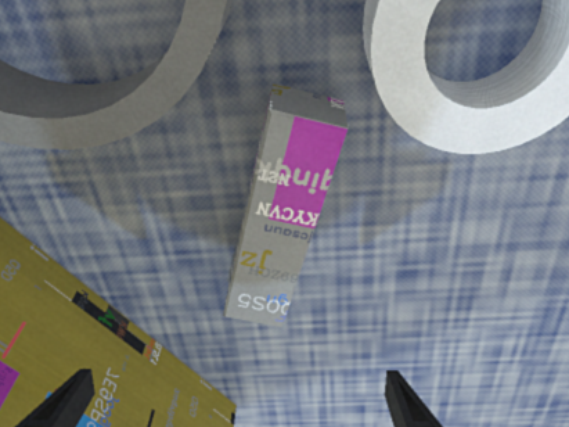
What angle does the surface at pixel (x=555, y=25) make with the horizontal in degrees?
90
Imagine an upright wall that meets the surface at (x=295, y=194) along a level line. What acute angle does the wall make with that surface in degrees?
90
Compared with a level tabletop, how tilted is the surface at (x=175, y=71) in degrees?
0
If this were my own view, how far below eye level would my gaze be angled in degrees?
58
